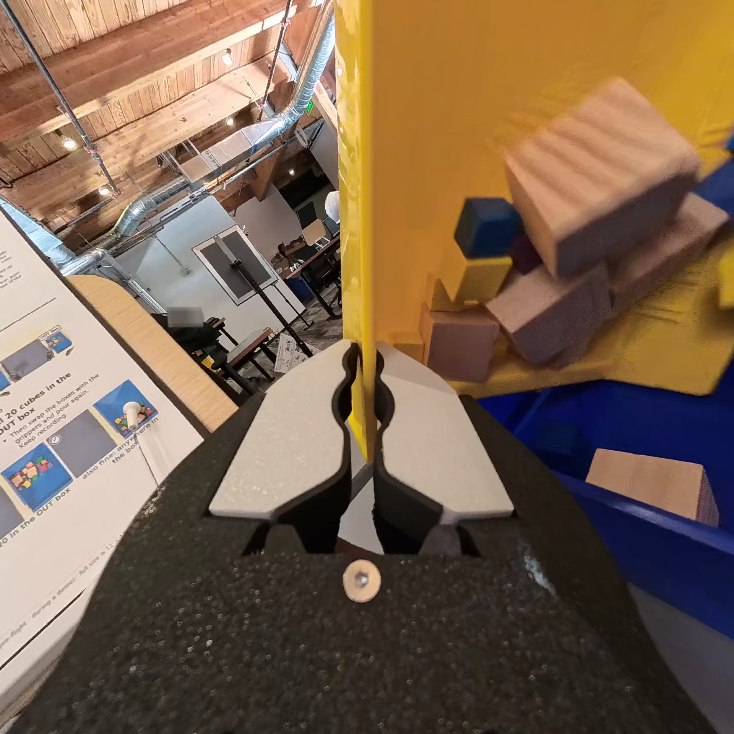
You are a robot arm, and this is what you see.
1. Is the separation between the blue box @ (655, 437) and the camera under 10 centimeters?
no
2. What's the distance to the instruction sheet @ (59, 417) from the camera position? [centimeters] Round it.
22 centimeters
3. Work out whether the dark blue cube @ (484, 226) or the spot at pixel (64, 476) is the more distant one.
the spot at pixel (64, 476)
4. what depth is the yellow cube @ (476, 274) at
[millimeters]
155 millimeters
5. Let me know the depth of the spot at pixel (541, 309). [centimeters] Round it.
16 centimeters
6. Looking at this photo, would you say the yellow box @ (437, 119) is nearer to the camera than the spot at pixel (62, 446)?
yes
